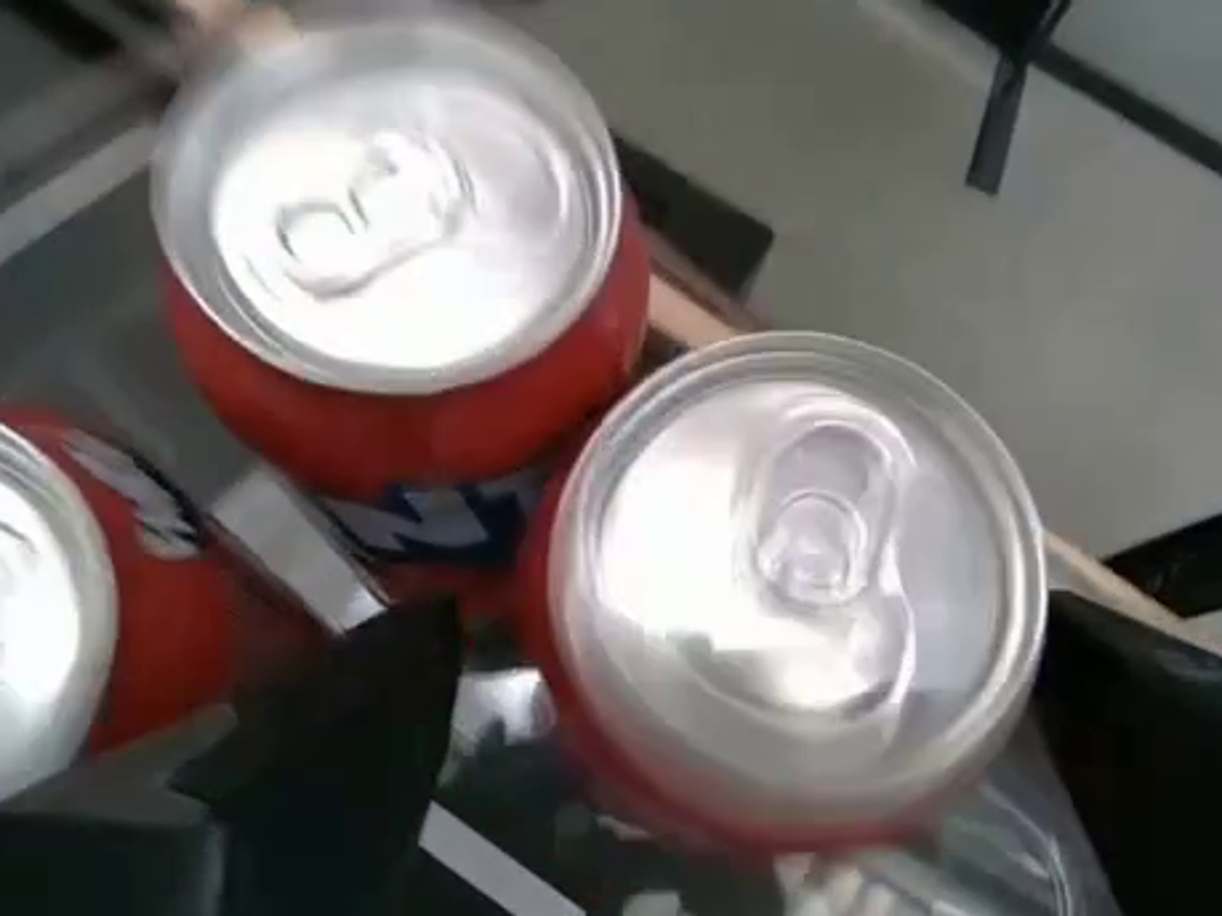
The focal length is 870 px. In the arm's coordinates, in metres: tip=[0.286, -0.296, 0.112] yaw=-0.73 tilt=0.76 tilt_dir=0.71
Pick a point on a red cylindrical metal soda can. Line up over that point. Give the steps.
Red cylindrical metal soda can: pixel (33, 613)
Spot straight below the gripper: (742, 635)
Offset right in the image ≈ -0.074 m
Offset up in the image ≈ -0.004 m
Image right, in the arm's axes = (cos(yaw), sin(yaw)) = (cos(-0.73), sin(-0.73)) = (0.745, -0.667)
Image up, in the arm's axes = (-sin(yaw), cos(yaw)) = (0.667, 0.745)
Move = offset right · image right + offset up · image up = -0.074 · (0.745, -0.667) + (-0.004) · (0.667, 0.745) = (-0.058, 0.046) m
Goal = tip + move = (0.286, -0.296) + (-0.058, 0.046) = (0.228, -0.250) m
Distance to move = √((-0.058)² + 0.046²) = 0.074 m
Lined up before moving (within 0.02 m)? 0.074 ≥ 0.02, so no
